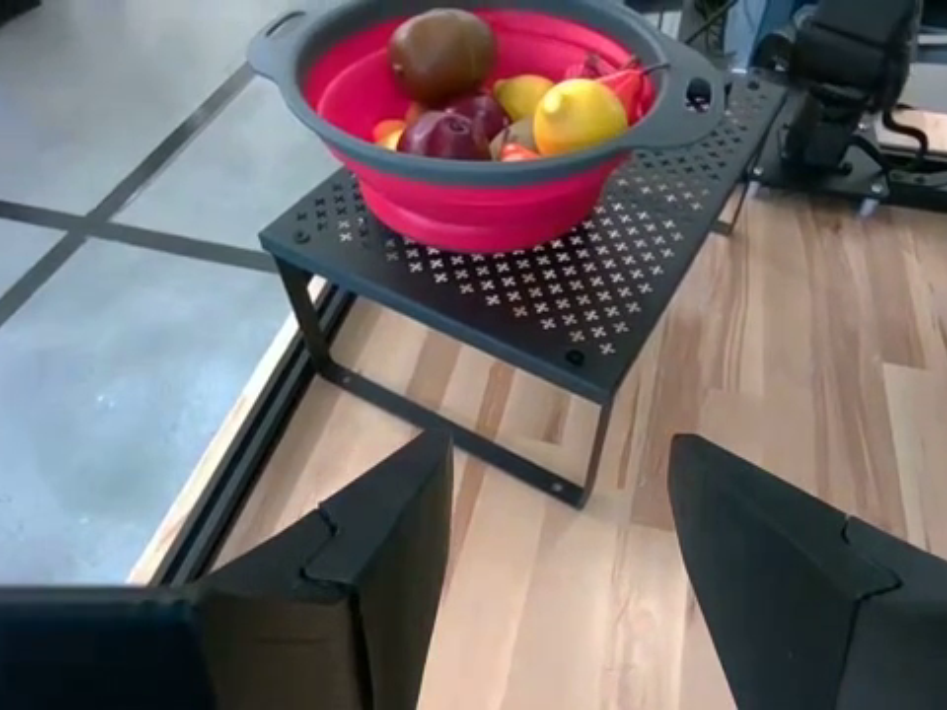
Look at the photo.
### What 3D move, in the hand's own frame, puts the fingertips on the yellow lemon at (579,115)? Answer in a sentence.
You'd move 2.1 cm to the right, 6.2 cm up and 21.2 cm forward.

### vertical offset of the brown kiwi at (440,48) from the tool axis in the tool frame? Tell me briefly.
It's 9.8 cm up.

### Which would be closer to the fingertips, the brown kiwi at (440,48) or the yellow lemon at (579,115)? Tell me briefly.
Go with the yellow lemon.

